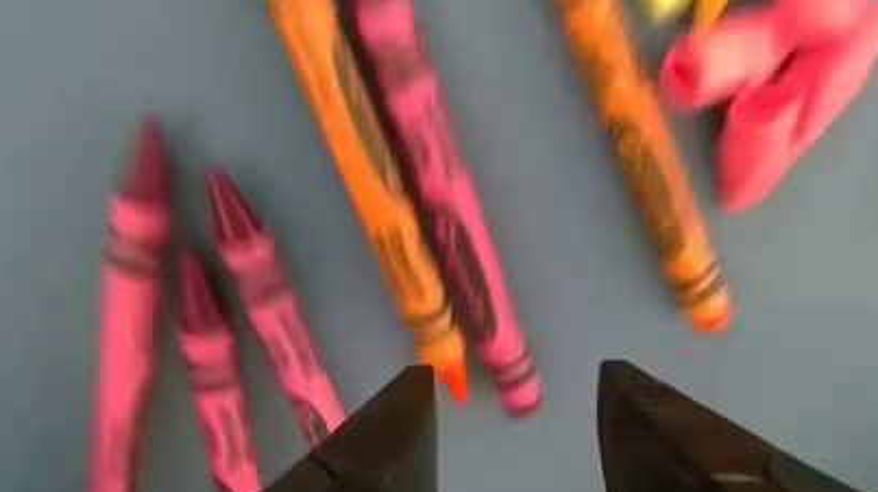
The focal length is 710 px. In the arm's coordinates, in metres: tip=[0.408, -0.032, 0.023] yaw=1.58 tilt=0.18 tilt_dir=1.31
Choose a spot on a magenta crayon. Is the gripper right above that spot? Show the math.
Magenta crayon: pixel (247, 251)
Spot straight below the gripper: (482, 341)
Gap right in the picture ≈ -0.039 m
Gap up in the picture ≈ 0.020 m
Picture right, in the arm's axes = (cos(yaw), sin(yaw)) = (cos(1.58), sin(1.58)) = (-0.009, 1.000)
Picture up, in the arm's axes = (-sin(yaw), cos(yaw)) = (-1.000, -0.009)
Move = gap right × picture right + gap up × picture up = -0.039 × (-0.009, 1.000) + 0.020 × (-1.000, -0.009) = (-0.020, -0.039) m
New position = tip + move = (0.408, -0.032) + (-0.020, -0.039) = (0.388, -0.071) m
Length of the move = √((-0.020)² + (-0.039)²) = 0.044 m
Lined up (within 0.02 m)? 0.044 ≥ 0.02, so no
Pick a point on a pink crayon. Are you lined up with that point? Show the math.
Pink crayon: pixel (140, 212)
Spot straight below the gripper: (482, 341)
Gap right in the picture ≈ -0.054 m
Gap up in the picture ≈ 0.028 m
Picture right, in the arm's axes = (cos(yaw), sin(yaw)) = (cos(1.58), sin(1.58)) = (-0.009, 1.000)
Picture up, in the arm's axes = (-sin(yaw), cos(yaw)) = (-1.000, -0.009)
Move = gap right × picture right + gap up × picture up = -0.054 × (-0.009, 1.000) + 0.028 × (-1.000, -0.009) = (-0.028, -0.054) m
New position = tip + move = (0.408, -0.032) + (-0.028, -0.054) = (0.380, -0.086) m
Length of the move = √((-0.028)² + (-0.054)²) = 0.061 m
Lined up (within 0.02 m)? 0.061 ≥ 0.02, so no
